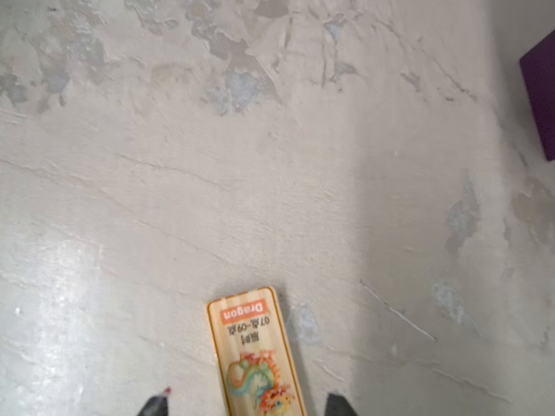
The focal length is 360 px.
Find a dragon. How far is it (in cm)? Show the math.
Pixel: (254, 374)
Edge pixels: (236, 395), (281, 374)
Size in the image = √((281 - 236)² + (395 - 374)²) = 50 px
Real size ≈ 1.8 cm
Distance = focal length × real size / size in the image = 360 × 1.8 / 50 = 13.0 cm
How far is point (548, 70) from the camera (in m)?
0.182
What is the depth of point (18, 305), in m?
0.145
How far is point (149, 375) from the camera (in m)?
0.144
